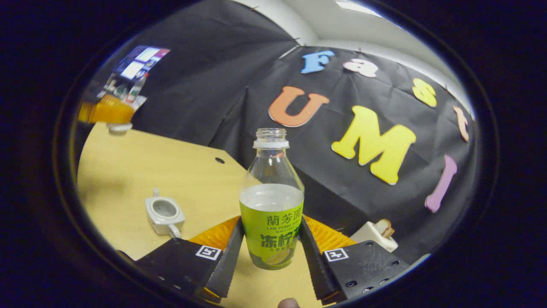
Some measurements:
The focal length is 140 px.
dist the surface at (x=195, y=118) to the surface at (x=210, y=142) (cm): 26
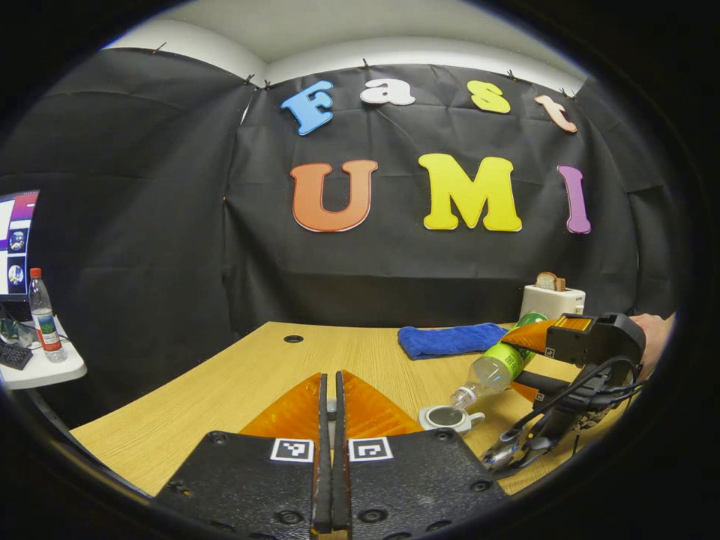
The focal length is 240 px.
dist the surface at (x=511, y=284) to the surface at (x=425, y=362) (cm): 43
